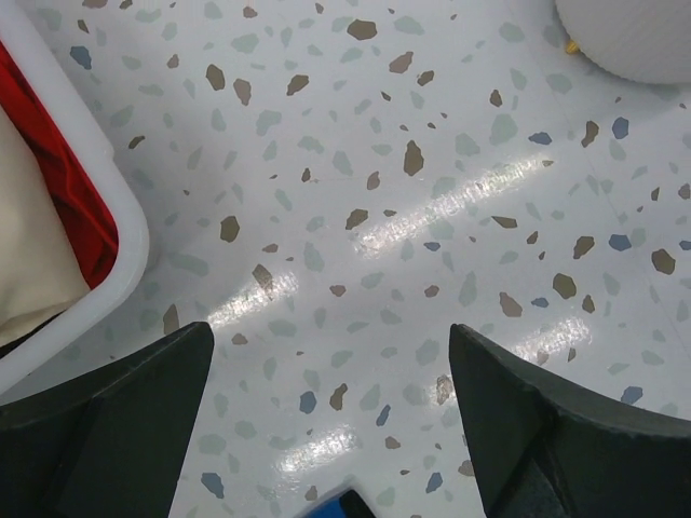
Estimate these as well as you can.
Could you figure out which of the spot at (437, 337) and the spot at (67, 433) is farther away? the spot at (437, 337)
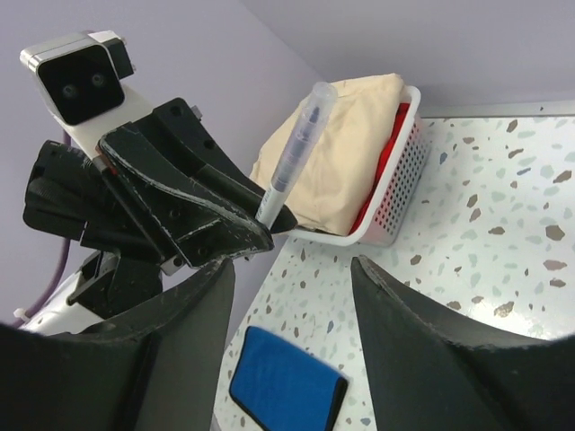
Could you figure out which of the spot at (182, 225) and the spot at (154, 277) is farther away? the spot at (154, 277)
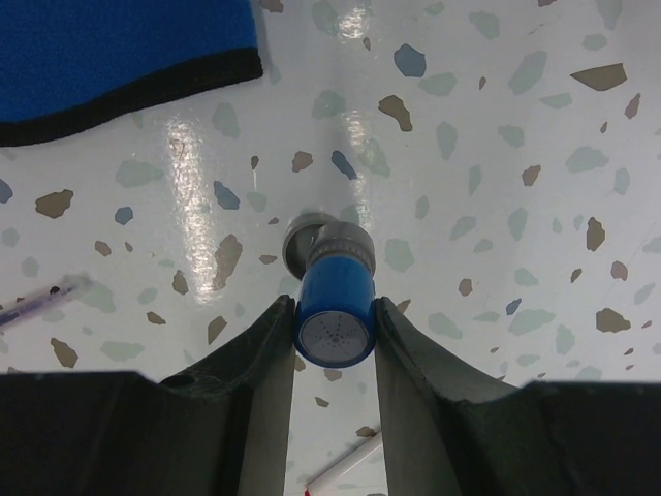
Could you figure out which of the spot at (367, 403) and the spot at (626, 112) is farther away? the spot at (367, 403)
